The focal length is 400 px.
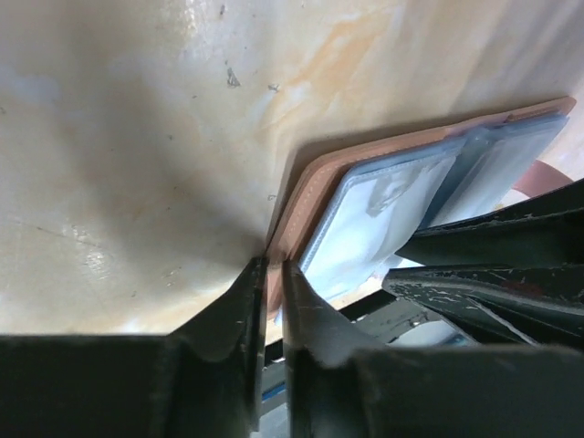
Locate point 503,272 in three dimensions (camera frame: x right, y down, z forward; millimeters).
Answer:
(74, 19, 142)

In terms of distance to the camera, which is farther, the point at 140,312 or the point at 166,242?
the point at 140,312

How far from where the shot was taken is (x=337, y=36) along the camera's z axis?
9.0 centimetres

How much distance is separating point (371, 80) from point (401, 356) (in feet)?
0.296

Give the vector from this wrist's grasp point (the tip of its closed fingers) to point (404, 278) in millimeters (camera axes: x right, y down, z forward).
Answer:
(55, 6, 18)

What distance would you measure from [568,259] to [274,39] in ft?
0.420

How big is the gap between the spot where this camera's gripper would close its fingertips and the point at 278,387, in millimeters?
199

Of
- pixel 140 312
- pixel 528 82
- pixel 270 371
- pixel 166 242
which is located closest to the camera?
pixel 166 242

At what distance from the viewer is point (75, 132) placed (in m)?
0.072

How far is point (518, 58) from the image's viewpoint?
14.0 cm

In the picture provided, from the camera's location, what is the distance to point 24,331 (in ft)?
0.349

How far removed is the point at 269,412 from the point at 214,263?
26.8 cm

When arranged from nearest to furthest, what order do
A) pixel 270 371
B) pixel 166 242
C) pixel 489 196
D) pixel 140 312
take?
pixel 166 242
pixel 140 312
pixel 489 196
pixel 270 371

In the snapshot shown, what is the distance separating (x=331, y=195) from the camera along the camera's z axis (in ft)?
0.416

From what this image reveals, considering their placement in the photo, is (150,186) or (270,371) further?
(270,371)

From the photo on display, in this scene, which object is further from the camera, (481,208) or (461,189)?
(481,208)

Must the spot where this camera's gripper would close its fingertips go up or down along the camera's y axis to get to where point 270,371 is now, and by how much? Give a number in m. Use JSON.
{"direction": "down", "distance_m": 0.088}

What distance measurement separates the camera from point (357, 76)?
0.338 feet

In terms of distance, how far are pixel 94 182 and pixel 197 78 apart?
32mm

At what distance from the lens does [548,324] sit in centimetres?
14.6

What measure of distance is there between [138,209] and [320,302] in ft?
0.168

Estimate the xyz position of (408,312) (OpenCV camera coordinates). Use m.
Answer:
(0.103, 0.083, 0.356)

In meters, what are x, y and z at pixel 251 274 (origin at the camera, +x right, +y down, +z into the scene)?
(-0.013, 0.017, 0.123)

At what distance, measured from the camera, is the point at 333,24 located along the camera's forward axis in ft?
0.284

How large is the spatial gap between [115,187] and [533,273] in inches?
5.17

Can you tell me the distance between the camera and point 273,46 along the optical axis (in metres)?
0.083

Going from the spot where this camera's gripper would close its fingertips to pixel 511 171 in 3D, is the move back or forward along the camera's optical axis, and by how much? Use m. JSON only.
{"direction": "forward", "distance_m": 0.042}
